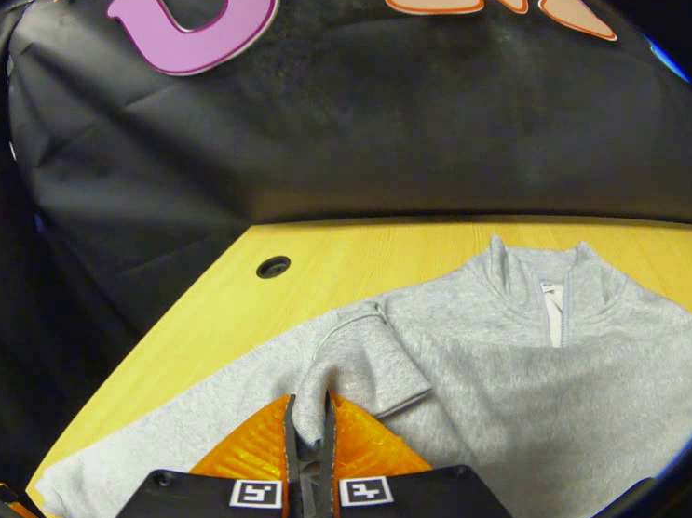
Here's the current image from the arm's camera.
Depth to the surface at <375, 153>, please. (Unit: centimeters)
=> Maybe 36 centimeters.
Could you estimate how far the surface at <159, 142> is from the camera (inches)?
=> Somewhere near 13 inches.
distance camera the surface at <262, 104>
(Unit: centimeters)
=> Looks like 30 centimeters.
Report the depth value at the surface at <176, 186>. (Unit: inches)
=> Looks like 15 inches.
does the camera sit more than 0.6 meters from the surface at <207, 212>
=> Nope.
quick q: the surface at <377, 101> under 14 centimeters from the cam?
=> Nope.
